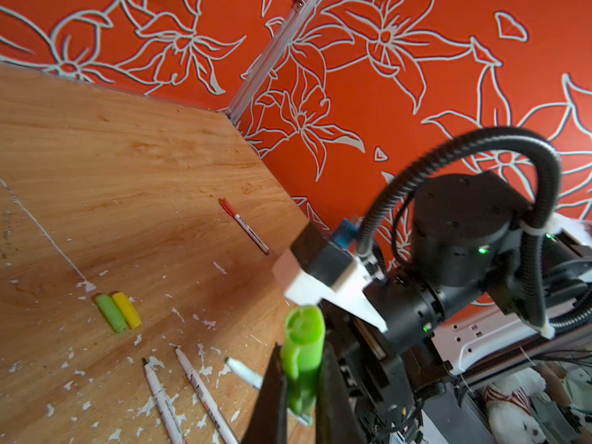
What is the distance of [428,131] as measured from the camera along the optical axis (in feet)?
2.181

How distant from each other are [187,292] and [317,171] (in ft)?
1.810

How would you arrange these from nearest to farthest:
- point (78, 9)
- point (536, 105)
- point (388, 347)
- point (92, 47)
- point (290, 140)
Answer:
point (388, 347), point (78, 9), point (92, 47), point (536, 105), point (290, 140)

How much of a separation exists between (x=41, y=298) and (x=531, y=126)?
882 millimetres

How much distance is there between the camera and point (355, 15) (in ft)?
2.229

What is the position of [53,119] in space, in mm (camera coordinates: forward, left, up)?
(386, 362, 143)

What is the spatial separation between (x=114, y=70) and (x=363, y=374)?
0.667m

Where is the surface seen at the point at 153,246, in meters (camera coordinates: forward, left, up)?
(0.375, 0.201, -0.031)

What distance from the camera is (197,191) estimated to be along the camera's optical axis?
1.667 ft

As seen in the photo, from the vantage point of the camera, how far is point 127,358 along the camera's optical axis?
0.279 metres

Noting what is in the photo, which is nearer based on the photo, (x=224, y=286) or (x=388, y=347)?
(x=388, y=347)

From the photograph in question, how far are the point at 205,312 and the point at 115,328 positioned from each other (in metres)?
0.110

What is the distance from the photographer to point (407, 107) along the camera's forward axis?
2.210 ft

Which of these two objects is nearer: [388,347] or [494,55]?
[388,347]

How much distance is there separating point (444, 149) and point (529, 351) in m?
0.801

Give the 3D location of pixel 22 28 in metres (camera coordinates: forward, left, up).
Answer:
(0.392, 0.421, 0.279)

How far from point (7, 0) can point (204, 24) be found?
325 millimetres

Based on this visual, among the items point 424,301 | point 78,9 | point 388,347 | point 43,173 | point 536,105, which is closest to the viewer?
point 388,347

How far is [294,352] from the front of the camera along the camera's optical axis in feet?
0.239

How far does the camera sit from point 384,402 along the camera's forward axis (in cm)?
20.8

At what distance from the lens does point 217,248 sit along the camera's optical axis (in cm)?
45.7

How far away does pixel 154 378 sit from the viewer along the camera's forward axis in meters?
0.278

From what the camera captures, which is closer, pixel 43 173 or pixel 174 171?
pixel 43 173
